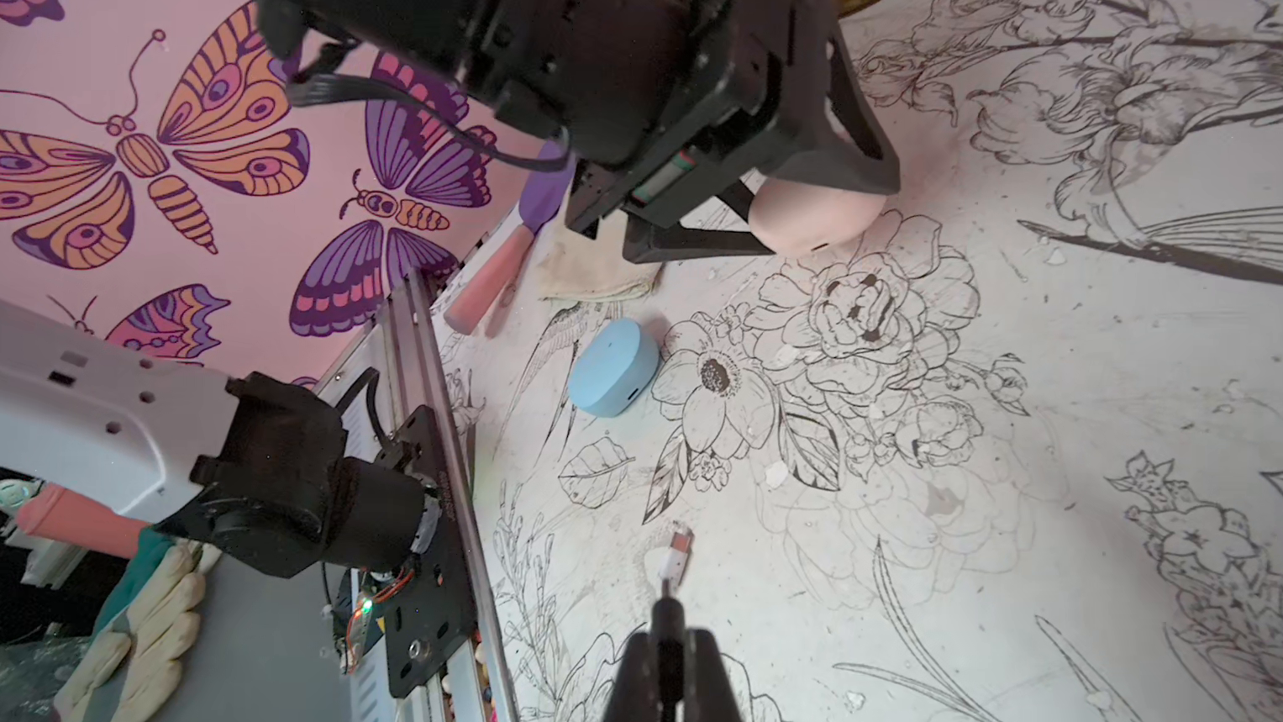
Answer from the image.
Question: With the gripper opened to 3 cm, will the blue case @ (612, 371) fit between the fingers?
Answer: No

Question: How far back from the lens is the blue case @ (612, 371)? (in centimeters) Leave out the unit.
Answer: 32.7

